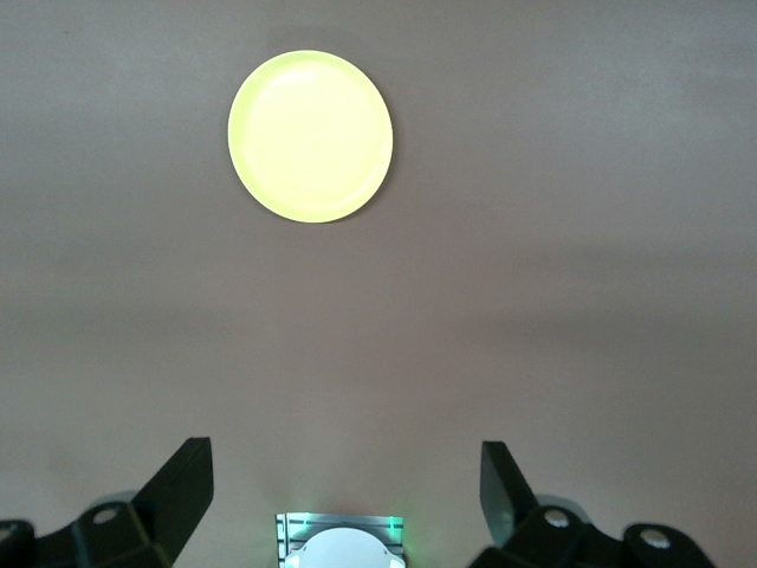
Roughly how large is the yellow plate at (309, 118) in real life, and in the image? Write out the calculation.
Physical span ~ 18.6 cm
Edge pixels: (310, 51), (310, 221)
Span in the image = 221 - 51 = 170 px
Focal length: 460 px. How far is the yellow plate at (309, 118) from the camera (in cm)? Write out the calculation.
Distance = focal length * physical span / span in the image = 460 * 18.6 / 170 = 50.3 cm
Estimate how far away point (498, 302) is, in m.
0.587
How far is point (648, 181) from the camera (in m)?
0.537
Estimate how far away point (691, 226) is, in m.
0.552
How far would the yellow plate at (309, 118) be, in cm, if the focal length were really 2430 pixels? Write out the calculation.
Distance = focal length * physical span / span in the image = 2430 * 18.6 / 170 = 265.9 cm
